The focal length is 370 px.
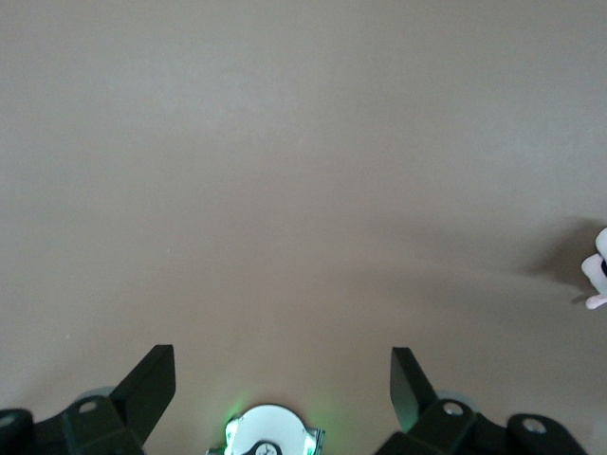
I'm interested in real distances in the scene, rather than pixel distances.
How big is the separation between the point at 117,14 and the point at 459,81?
0.582 m

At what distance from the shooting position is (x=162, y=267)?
2.288ft

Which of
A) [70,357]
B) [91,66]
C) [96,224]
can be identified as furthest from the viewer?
[70,357]

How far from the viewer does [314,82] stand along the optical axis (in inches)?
24.09

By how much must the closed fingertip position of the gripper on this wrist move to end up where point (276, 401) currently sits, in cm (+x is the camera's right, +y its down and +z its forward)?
(-4.9, 27.8, 56.8)

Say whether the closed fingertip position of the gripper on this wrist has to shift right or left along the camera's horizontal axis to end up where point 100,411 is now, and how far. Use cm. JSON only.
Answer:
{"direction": "left", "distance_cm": 4.9}

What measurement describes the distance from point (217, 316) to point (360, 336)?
0.905ft

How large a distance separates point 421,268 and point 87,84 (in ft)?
2.215

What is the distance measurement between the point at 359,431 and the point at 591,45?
0.786 metres

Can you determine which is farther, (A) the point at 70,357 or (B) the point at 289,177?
(A) the point at 70,357

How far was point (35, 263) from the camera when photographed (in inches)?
28.22

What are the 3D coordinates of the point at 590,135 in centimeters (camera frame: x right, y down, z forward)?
(46.3, -15.7, 59.3)

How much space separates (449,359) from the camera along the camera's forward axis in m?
0.686

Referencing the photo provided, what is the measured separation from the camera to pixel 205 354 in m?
0.726

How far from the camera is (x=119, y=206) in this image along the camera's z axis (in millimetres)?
680

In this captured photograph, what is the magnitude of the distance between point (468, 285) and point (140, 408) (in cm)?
63.9

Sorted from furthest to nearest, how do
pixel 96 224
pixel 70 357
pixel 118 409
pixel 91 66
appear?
pixel 70 357
pixel 96 224
pixel 91 66
pixel 118 409

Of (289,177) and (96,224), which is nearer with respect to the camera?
(289,177)

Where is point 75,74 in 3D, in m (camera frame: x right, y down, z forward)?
(-0.405, -0.276, 0.640)

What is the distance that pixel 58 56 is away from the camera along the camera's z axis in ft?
2.087

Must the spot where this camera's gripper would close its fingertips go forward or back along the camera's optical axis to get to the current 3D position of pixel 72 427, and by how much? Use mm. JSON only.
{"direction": "back", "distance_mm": 66}

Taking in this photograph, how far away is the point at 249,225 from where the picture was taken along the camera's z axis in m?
0.668

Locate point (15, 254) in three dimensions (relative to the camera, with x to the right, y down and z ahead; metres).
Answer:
(-0.571, 0.045, 0.717)

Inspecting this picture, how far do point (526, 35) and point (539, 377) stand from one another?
1.960 feet

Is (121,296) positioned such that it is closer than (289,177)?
No

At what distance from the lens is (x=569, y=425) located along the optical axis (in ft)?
2.262

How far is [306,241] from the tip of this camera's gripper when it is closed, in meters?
0.503
